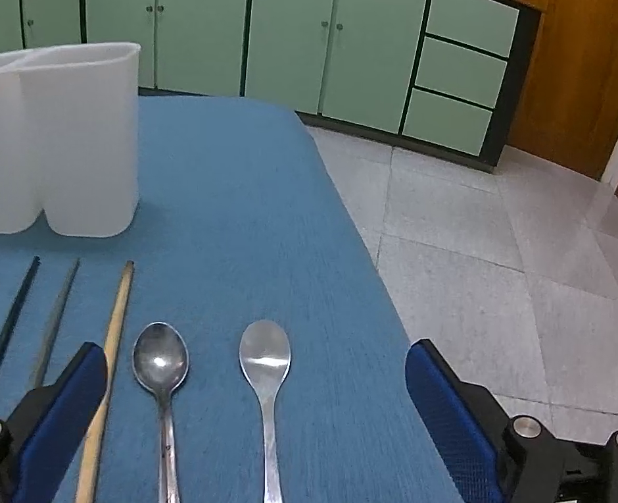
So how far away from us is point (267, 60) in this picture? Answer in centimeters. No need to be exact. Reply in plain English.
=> In this image, the depth of point (267, 60) is roughly 163 centimeters.
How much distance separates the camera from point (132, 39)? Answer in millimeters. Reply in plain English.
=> Looking through the camera, point (132, 39) is about 1663 millimeters away.
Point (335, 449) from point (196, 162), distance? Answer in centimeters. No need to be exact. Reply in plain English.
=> The segment joining point (335, 449) and point (196, 162) has a length of 27 centimeters.
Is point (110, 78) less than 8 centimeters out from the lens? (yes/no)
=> No
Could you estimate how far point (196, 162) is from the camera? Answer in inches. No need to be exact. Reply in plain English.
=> Point (196, 162) lies at roughly 14 inches from the camera.
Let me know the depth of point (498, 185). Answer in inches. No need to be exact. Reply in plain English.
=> The z-distance from the camera to point (498, 185) is 65 inches.
